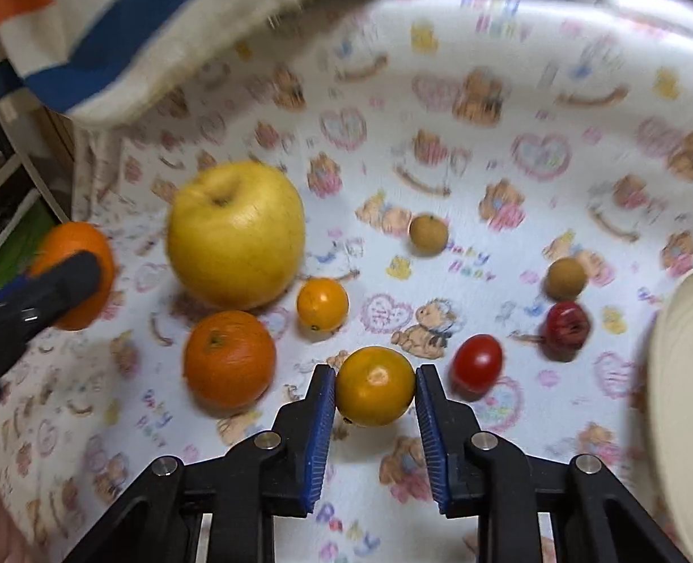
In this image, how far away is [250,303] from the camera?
7.58 inches

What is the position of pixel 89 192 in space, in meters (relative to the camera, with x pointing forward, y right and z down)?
(0.394, -0.379, -0.129)

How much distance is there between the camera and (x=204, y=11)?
0.488 feet

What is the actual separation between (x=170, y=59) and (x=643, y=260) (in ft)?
1.13

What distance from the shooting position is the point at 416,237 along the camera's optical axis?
0.675ft

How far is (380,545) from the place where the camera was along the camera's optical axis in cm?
11.7

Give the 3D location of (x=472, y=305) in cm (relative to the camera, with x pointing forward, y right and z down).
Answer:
(18.4, 7.0, 1.3)

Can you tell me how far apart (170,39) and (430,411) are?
257mm

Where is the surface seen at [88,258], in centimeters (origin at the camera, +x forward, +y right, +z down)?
(11.1, -10.4, -0.9)

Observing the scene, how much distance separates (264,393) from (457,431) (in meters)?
0.12

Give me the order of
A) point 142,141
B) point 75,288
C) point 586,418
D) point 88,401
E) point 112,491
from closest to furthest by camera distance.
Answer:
1. point 75,288
2. point 586,418
3. point 112,491
4. point 88,401
5. point 142,141

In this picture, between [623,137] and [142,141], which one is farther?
[142,141]

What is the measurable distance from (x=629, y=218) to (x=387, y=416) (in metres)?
0.19

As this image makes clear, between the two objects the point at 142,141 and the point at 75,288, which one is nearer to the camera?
the point at 75,288

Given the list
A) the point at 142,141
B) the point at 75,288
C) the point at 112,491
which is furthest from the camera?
the point at 142,141

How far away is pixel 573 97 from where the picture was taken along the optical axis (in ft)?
0.44

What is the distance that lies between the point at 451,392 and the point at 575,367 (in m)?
0.07

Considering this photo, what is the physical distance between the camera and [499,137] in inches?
7.06

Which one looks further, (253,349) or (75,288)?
(253,349)

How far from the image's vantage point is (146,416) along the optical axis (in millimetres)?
180

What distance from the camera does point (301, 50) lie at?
0.620ft

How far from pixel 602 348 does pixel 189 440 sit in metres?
0.23

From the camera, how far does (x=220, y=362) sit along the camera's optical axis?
0.15m
